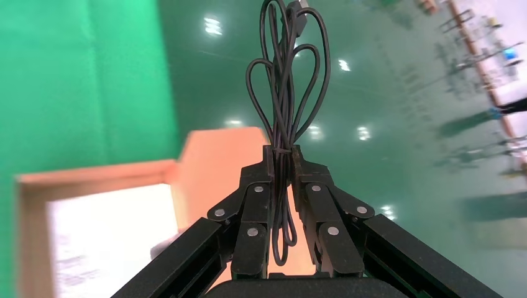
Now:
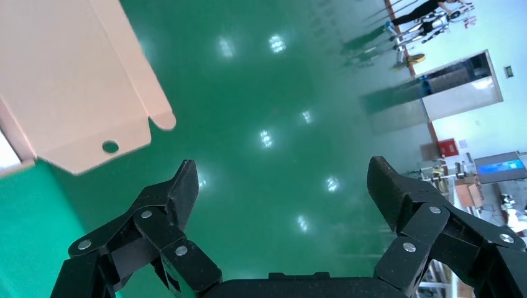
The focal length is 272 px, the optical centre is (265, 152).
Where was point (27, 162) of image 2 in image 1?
out of view
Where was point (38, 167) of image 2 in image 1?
out of view
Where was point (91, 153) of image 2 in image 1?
out of view
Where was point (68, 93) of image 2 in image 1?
hidden
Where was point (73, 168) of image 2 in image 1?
out of view
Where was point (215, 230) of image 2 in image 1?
out of view
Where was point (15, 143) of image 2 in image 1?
out of view
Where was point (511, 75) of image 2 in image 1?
out of view
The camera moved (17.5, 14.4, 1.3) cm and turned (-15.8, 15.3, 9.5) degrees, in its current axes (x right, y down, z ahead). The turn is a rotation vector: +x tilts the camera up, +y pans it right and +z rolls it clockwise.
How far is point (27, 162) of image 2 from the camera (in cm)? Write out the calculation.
In image 1: out of view, so can't triangulate
Depth ≈ 36.2 cm
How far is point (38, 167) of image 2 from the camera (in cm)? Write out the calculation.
In image 1: out of view, so can't triangulate
Depth ≈ 36.5 cm
